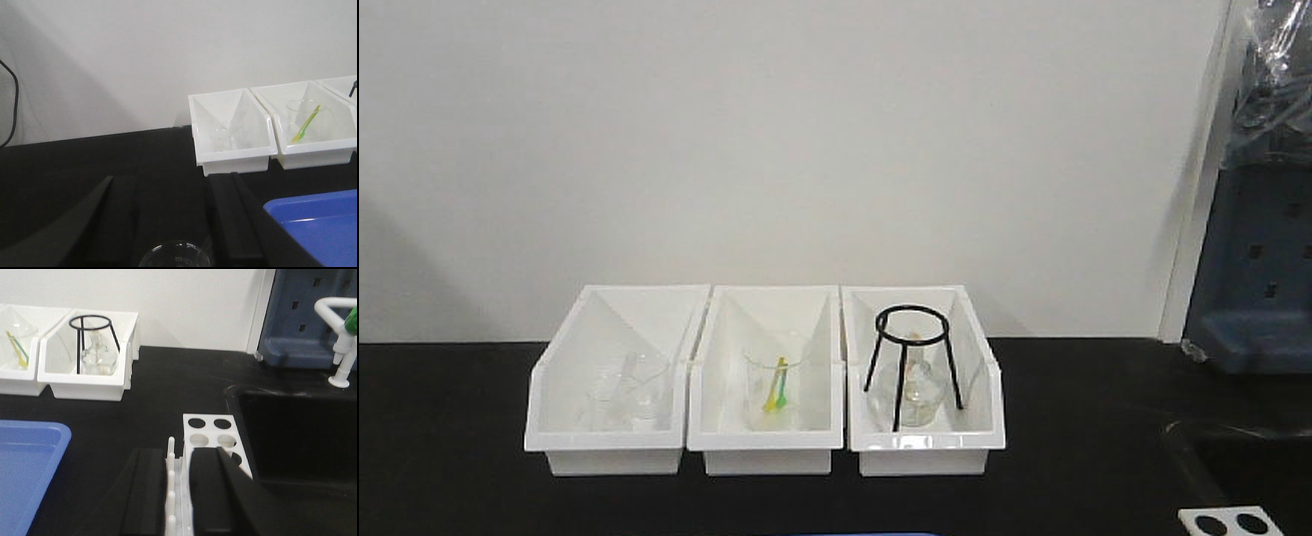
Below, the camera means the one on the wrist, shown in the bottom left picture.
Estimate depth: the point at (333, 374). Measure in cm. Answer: 67
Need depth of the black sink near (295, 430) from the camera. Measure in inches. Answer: 25
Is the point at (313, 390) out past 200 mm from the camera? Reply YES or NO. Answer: YES
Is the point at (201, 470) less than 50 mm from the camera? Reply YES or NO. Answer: NO
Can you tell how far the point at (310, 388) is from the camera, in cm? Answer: 62
